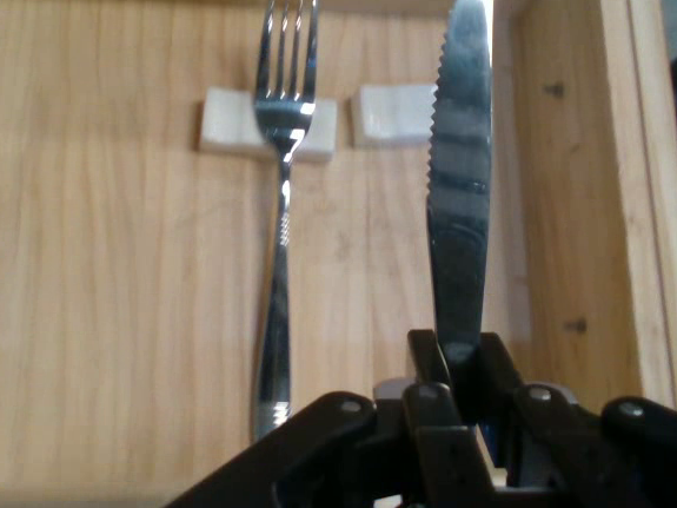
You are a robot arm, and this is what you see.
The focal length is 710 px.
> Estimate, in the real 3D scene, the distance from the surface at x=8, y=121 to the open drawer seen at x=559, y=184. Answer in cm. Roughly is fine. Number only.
30
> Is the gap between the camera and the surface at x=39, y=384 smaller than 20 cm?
No
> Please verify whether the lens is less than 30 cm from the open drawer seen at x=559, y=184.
No
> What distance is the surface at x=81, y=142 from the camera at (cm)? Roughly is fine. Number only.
39
